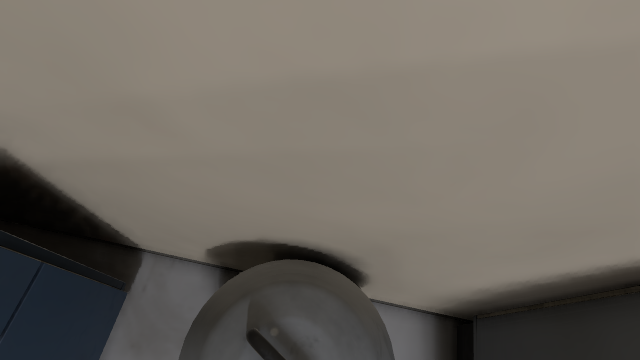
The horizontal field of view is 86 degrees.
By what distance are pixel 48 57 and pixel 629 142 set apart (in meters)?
0.431

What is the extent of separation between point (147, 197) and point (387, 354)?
17.58 inches

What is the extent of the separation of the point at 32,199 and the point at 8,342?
0.319 meters

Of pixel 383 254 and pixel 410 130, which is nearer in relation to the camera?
pixel 410 130

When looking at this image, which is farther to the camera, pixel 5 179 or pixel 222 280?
pixel 222 280

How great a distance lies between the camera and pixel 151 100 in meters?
0.299

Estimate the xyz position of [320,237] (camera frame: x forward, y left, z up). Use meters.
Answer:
(0.547, -0.001, -0.091)

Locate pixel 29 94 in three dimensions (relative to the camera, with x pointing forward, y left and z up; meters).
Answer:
(0.331, 0.278, 0.082)

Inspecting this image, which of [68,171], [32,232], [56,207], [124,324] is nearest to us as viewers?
[68,171]

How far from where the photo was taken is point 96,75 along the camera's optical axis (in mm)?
283

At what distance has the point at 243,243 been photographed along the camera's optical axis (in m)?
0.676

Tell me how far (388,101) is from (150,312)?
2.888ft

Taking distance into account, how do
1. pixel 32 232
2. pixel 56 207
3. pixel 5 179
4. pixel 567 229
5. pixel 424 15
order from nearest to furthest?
pixel 424 15
pixel 567 229
pixel 5 179
pixel 56 207
pixel 32 232

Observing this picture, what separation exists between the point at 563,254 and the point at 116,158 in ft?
1.833

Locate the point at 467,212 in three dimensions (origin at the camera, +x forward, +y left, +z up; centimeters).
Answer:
(37.0, -15.8, -3.5)

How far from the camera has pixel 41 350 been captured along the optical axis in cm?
54.7

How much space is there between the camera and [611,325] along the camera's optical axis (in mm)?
475

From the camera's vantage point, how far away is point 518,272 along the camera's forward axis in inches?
20.09

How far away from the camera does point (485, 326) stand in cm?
78.4

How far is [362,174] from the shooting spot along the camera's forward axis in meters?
0.342

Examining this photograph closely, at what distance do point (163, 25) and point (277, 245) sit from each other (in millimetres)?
473

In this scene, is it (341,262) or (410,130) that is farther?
(341,262)

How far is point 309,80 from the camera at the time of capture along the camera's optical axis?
0.240 meters
